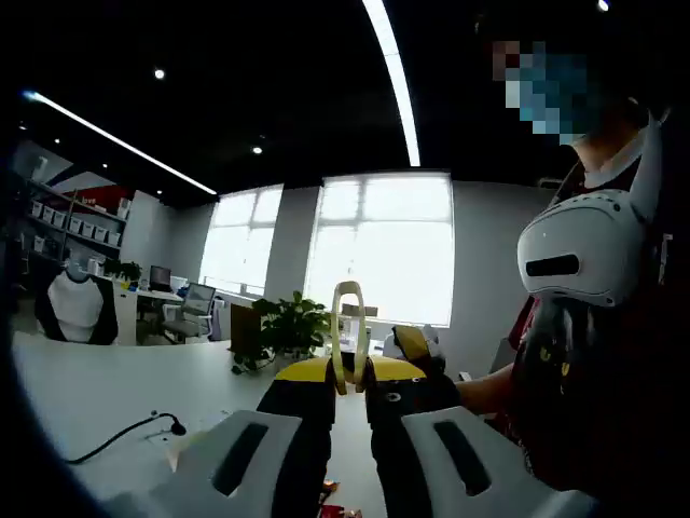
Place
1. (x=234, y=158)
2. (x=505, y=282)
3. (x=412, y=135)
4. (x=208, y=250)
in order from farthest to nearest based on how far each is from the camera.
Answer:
(x=208, y=250), (x=234, y=158), (x=505, y=282), (x=412, y=135)

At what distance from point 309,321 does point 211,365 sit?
1.567 feet

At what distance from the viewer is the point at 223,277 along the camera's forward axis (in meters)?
3.237

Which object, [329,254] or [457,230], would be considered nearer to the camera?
[457,230]

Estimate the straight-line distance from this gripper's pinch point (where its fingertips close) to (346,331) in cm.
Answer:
184.9

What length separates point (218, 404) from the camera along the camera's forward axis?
46.3cm

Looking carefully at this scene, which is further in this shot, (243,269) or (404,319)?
(243,269)

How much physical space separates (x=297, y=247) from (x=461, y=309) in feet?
6.873

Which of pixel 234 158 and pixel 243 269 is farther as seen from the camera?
pixel 243 269

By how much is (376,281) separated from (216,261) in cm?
272.9

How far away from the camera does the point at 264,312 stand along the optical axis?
89.1cm

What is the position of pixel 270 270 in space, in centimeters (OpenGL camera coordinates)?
(-109.8, -18.6, -291.3)

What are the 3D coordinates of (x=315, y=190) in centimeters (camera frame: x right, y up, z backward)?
(-49.5, 89.4, -296.6)

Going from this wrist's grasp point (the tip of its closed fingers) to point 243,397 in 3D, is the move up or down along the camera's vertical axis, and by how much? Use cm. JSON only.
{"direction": "down", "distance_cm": 39.5}

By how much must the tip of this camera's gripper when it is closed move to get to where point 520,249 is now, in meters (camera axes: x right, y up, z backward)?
(0.181, 0.057, -0.068)

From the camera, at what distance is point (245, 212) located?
3.397 meters

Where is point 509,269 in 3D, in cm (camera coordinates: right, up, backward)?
(170.2, -13.8, -202.1)

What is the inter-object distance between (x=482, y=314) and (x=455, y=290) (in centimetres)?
40.1

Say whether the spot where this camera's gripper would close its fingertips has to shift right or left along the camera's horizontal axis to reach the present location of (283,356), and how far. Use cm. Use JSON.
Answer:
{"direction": "left", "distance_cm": 26.7}

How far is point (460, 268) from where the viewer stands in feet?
7.278

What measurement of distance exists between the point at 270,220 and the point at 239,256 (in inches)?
29.43

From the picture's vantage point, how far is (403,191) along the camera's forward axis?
2.627 m

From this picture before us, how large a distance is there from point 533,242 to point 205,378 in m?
0.924

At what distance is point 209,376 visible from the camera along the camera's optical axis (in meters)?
0.622

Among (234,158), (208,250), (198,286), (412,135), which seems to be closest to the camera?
(412,135)

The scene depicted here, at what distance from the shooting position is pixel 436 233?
242.5 cm

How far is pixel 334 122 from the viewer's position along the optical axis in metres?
2.058
